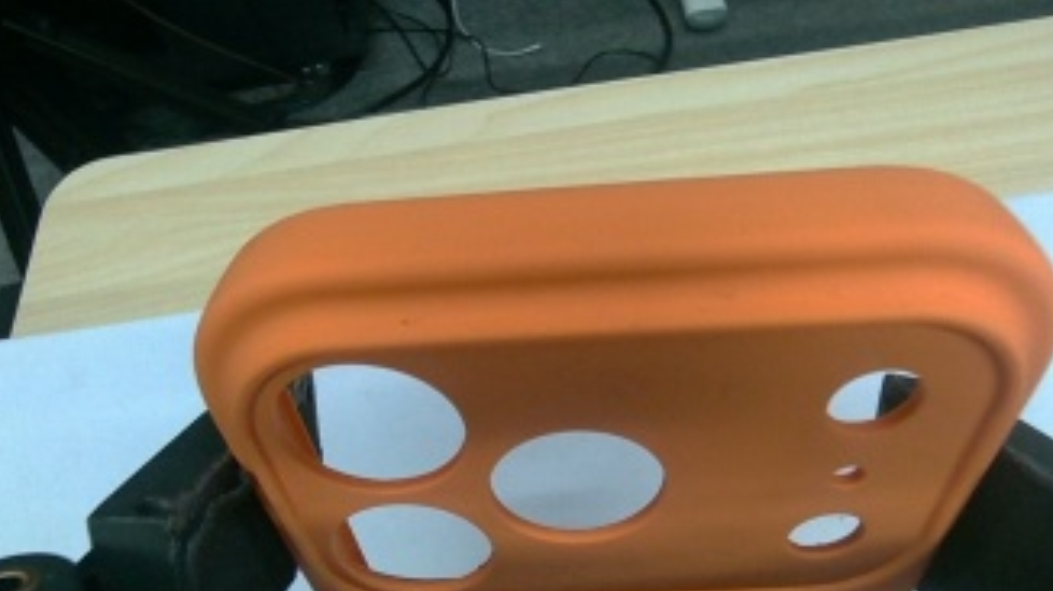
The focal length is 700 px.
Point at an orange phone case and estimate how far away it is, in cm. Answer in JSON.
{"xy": [660, 311], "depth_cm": 5.2}
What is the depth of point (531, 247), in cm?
5.2
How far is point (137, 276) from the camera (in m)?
0.278
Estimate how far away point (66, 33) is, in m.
0.999
